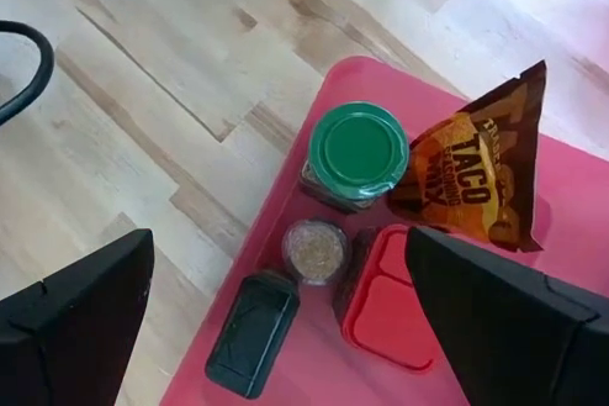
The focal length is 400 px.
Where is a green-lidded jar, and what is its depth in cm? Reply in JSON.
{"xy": [359, 151], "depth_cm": 18.2}
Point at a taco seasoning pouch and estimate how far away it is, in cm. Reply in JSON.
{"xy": [476, 172], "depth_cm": 20.0}
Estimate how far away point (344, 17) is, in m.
0.300
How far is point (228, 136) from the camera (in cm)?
29.8
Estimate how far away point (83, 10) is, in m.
0.324
